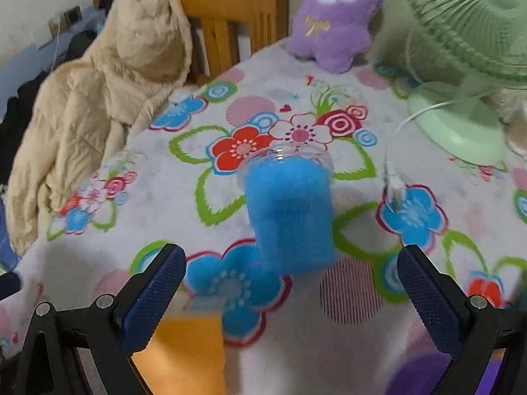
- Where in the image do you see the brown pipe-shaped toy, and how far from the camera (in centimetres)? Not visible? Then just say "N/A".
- N/A
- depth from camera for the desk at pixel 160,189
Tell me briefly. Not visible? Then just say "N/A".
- About 23.5cm from the camera.
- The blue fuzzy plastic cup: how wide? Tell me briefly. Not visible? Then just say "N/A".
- roughly 5.8cm
